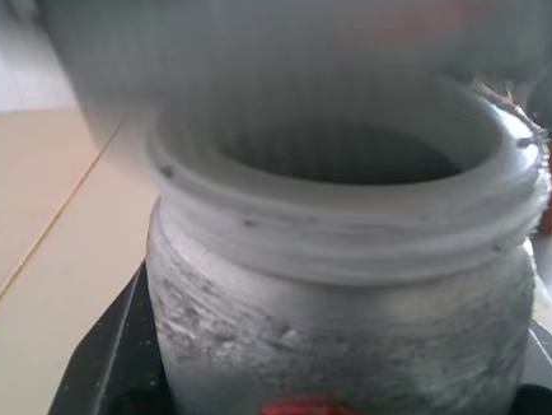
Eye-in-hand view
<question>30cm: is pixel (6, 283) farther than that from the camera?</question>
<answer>yes</answer>
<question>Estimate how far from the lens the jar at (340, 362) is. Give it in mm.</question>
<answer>53mm</answer>
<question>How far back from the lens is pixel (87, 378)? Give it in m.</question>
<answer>0.060m</answer>
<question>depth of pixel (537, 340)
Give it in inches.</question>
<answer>2.8in</answer>
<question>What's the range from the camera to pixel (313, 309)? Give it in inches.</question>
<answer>2.0in</answer>
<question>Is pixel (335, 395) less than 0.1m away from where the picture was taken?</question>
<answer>yes</answer>
